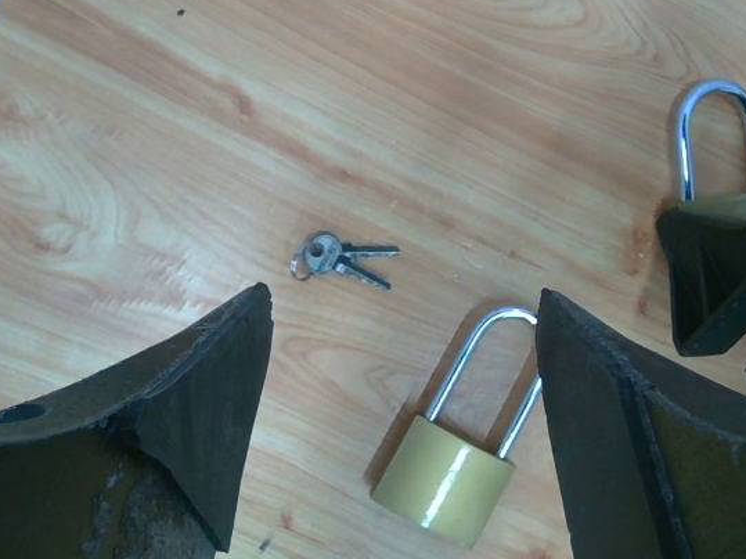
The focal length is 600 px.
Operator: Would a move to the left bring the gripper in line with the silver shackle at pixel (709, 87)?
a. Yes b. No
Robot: b
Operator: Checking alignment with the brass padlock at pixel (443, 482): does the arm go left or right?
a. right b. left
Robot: a
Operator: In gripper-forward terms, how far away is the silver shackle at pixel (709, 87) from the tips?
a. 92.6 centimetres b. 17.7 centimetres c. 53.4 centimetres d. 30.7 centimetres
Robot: b
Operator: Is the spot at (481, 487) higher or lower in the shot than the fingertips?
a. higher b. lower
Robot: b
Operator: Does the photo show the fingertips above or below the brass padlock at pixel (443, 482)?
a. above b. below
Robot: a
